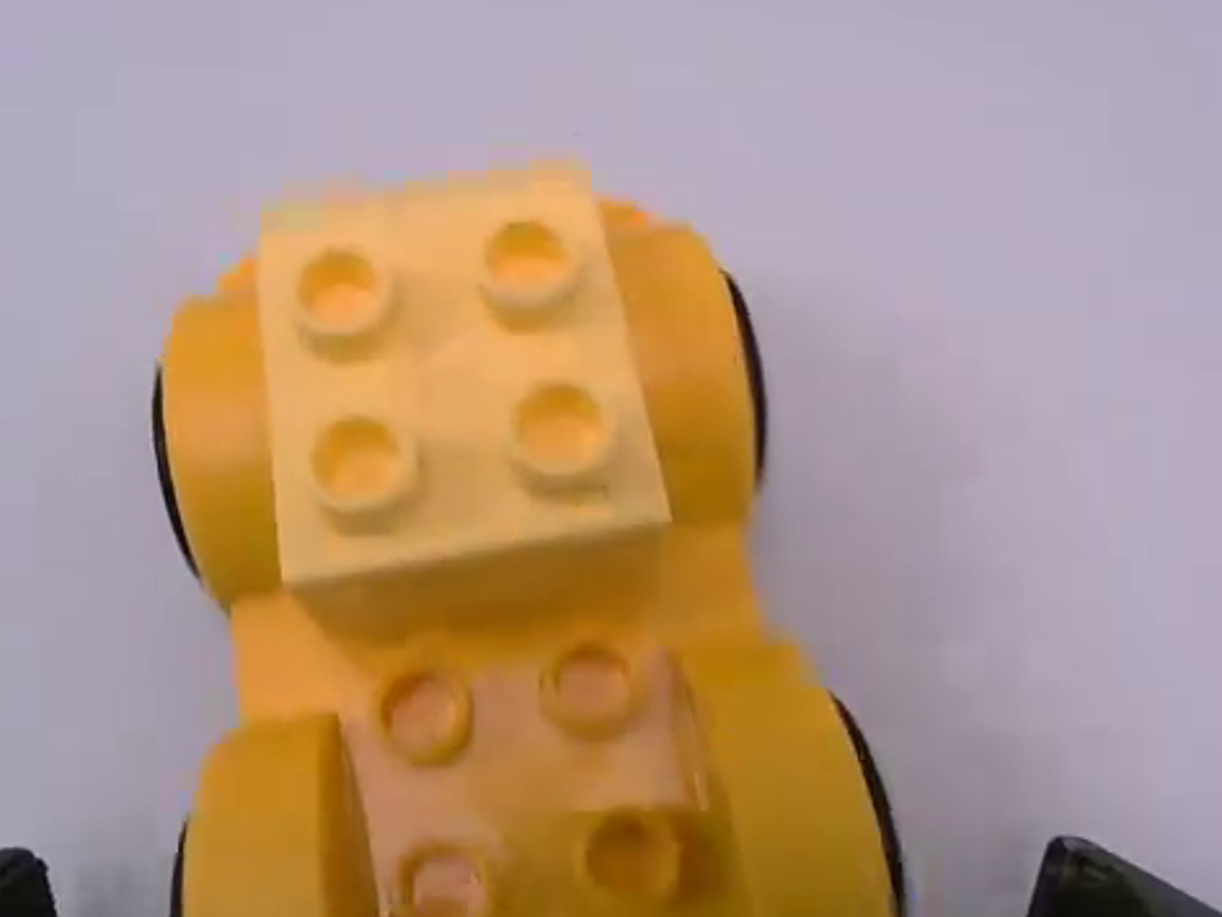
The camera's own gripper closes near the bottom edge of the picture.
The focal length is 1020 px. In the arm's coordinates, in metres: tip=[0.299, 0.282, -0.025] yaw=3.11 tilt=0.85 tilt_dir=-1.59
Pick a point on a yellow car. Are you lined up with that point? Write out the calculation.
Yellow car: pixel (505, 592)
Spot straight below the gripper: (540, 905)
Error right in the picture: about -0.003 m
Error up in the picture: about 0.027 m
Picture right, in the arm's axes = (cos(yaw), sin(yaw)) = (cos(3.11), sin(3.11)) = (-1.000, 0.032)
Picture up, in the arm's axes = (-sin(yaw), cos(yaw)) = (-0.032, -1.000)
Move = error right * picture right + error up * picture up = -0.003 * (-1.000, 0.032) + 0.027 * (-0.032, -1.000) = (0.002, -0.027) m
New position = tip + move = (0.299, 0.282) + (0.002, -0.027) = (0.301, 0.255) m
Length of the move = sqrt(0.002^2 + (-0.027)^2) = 0.027 m
Lined up (within 0.02 m)? 0.027 >= 0.02, so no
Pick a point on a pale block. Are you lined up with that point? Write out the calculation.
Pale block: pixel (463, 365)
Spot straight below the gripper: (540, 905)
Error right in the picture: about -0.005 m
Error up in the picture: about 0.044 m
Picture right, in the arm's axes = (cos(yaw), sin(yaw)) = (cos(3.11), sin(3.11)) = (-1.000, 0.032)
Picture up, in the arm's axes = (-sin(yaw), cos(yaw)) = (-0.032, -1.000)
Move = error right * picture right + error up * picture up = -0.005 * (-1.000, 0.032) + 0.044 * (-0.032, -1.000) = (0.004, -0.044) m
New position = tip + move = (0.299, 0.282) + (0.004, -0.044) = (0.303, 0.238) m
Length of the move = sqrt(0.004^2 + (-0.044)^2) = 0.044 m
Lined up (within 0.02 m)? 0.044 >= 0.02, so no
